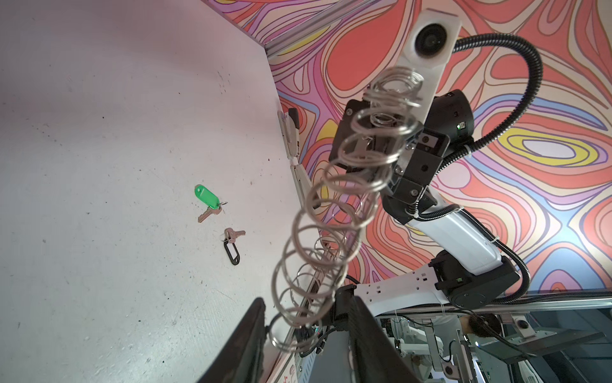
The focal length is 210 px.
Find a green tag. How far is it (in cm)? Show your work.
Pixel: (205, 196)
Edges: (195, 187), (218, 206)
Size in the image = sqrt((218 - 195)^2 + (206 - 187)^2) = 30 px
Actual size: about 4.8 cm
Distance = focal length * actual size / size in the image = 210 * 4.8 / 30 = 33.6 cm
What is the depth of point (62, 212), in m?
0.199
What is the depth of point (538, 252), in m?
0.668
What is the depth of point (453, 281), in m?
0.407
